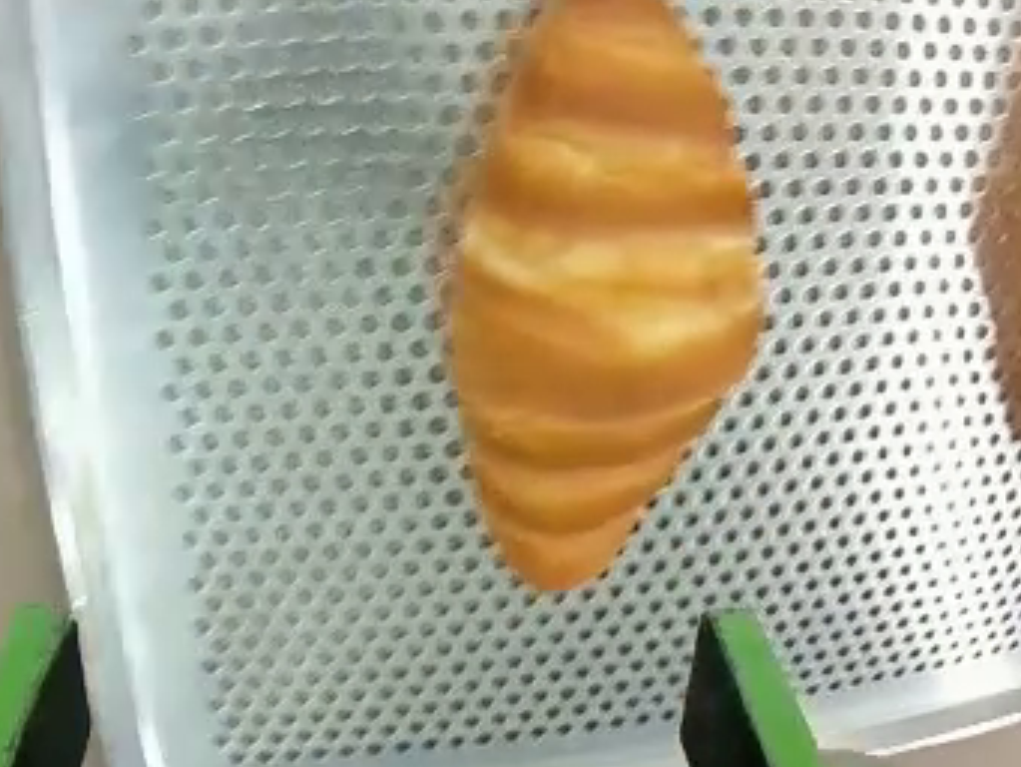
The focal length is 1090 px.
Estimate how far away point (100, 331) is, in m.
0.253
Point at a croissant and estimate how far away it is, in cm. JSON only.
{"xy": [609, 304], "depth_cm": 21.0}
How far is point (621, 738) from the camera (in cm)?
31.1
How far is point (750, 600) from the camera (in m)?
0.296
